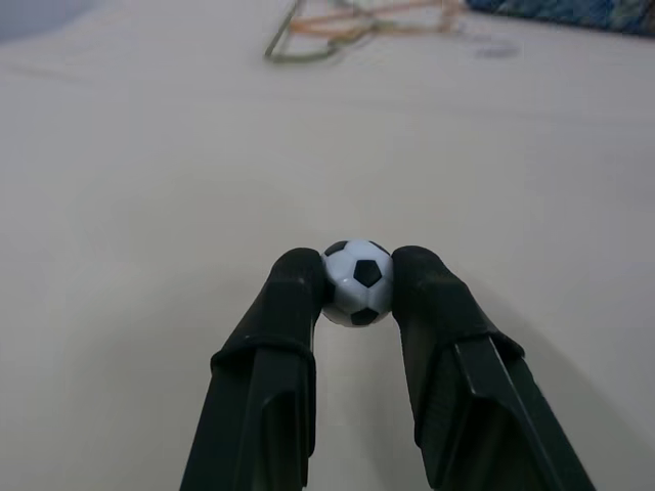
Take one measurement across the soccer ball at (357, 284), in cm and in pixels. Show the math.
Real span: about 2.0 cm
Edge pixels: (357, 239), (358, 326)
Span in the image = sqrt((358 - 357)^2 + (326 - 239)^2) = 87 px
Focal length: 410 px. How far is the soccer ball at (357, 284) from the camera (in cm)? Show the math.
Depth = focal length * real span / span in the image = 410 * 2.0 / 87 = 9.4 cm
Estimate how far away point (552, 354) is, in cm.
11.9
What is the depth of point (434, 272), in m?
0.08
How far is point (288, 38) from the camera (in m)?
0.35
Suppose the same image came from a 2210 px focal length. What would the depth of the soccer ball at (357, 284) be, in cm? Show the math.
Depth = focal length * real span / span in the image = 2210 * 2.0 / 87 = 50.8 cm
